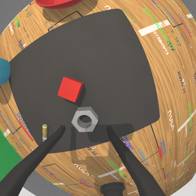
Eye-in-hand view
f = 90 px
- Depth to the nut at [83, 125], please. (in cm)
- 15.7 centimeters
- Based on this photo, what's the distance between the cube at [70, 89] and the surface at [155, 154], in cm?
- 27.2 centimeters
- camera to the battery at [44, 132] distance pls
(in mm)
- 161 millimeters
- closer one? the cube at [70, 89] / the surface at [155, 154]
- the cube at [70, 89]
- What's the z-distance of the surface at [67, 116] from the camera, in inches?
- 6.5 inches
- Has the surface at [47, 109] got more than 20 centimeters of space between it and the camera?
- no
